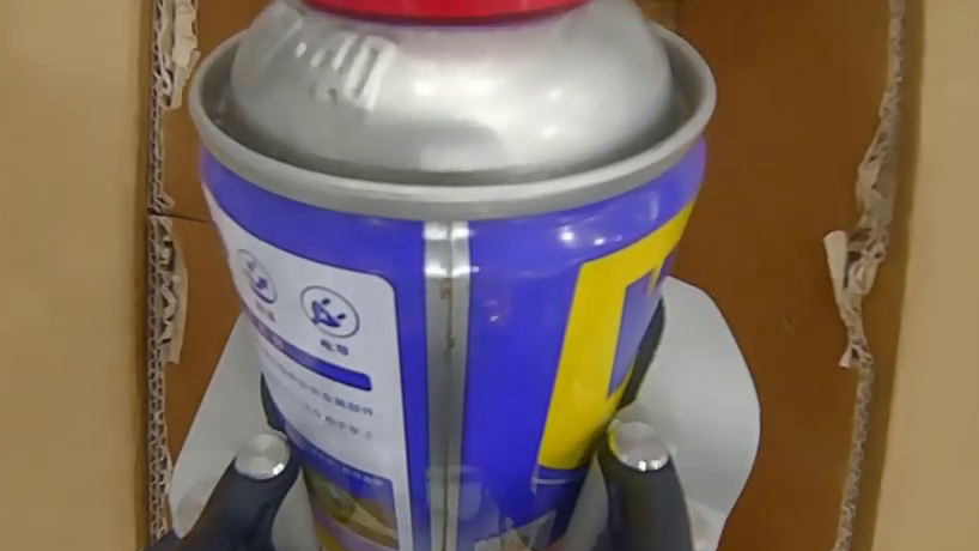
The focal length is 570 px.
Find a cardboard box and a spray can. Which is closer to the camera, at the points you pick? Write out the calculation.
Cardboard box: at (947, 7), depth ≈ 16.3 cm
Spray can: at (452, 165), depth ≈ 5.5 cm
Compare the depths: 5.5 < 16.3
Closer: spray can
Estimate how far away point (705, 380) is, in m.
0.089
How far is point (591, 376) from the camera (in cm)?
7.3
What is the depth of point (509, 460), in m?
0.079
